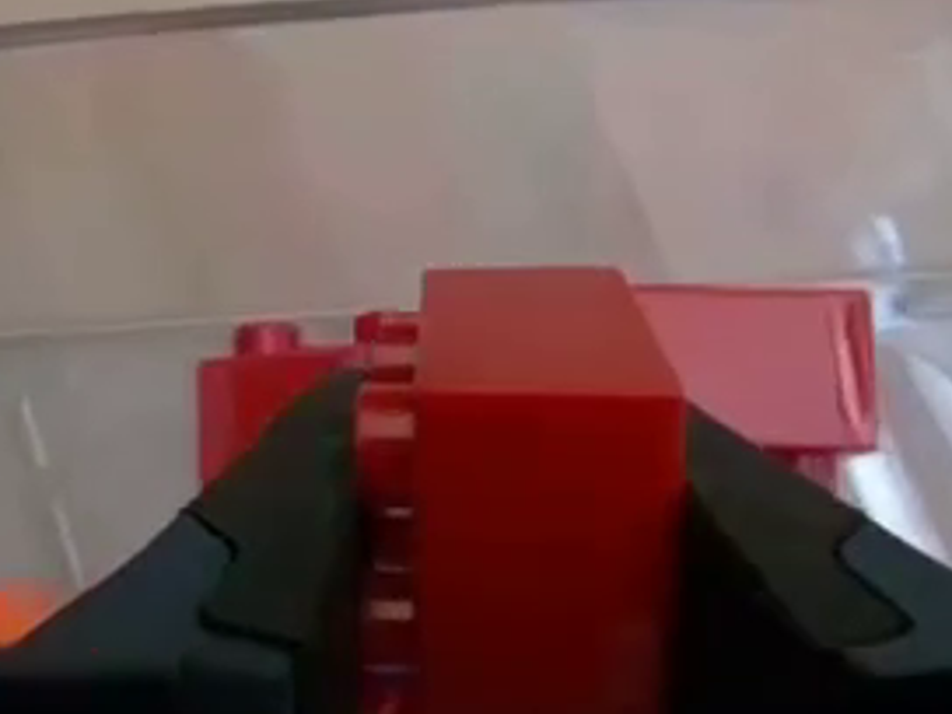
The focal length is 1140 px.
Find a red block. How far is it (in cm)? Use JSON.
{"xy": [544, 502], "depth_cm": 7.7}
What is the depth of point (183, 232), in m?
0.18
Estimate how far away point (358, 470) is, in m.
0.08
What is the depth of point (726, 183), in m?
0.18
